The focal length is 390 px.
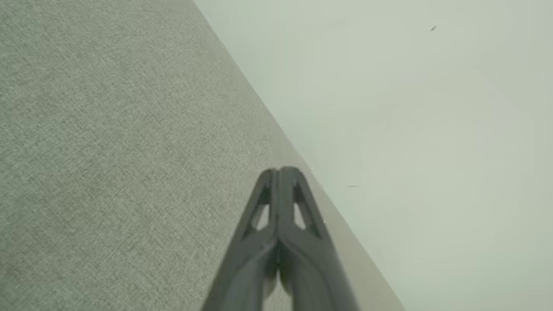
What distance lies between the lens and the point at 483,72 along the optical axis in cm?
62.3

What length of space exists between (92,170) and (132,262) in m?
0.057

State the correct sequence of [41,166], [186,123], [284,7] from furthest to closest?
[284,7]
[186,123]
[41,166]

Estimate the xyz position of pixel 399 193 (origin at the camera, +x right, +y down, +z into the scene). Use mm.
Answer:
(227, 69, 714)

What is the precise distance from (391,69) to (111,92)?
0.486m

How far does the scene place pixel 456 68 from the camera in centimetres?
62.5

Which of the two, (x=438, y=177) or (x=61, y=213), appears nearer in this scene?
(x=61, y=213)

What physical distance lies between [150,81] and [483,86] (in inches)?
21.40

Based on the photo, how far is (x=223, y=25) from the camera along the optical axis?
631 millimetres

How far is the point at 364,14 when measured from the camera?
1.999 feet

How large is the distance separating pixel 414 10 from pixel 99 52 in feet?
1.606

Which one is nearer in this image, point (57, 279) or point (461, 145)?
point (57, 279)

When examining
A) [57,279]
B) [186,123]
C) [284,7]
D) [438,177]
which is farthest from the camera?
[438,177]

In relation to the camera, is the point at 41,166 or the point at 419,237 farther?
the point at 419,237

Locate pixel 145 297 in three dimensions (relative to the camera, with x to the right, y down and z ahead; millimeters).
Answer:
(-70, 77, 205)

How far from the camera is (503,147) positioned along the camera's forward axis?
66.4 centimetres

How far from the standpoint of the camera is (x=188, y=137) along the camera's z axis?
0.310 metres

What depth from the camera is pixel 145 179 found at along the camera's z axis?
246 millimetres

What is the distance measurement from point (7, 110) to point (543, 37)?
696mm

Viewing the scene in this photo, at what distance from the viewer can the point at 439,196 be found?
0.709m

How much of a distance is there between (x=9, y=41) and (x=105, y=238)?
0.125 m

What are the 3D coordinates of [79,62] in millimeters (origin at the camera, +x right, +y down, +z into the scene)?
(-129, -61, 254)

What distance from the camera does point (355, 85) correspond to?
0.650 m
